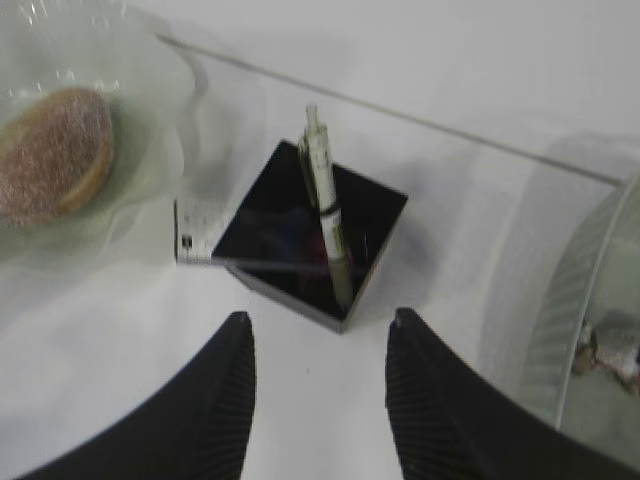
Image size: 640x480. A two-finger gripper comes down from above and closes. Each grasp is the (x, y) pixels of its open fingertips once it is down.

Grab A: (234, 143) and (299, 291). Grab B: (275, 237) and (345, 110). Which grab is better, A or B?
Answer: B

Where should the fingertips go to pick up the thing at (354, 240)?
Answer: [[251, 297], [344, 130]]

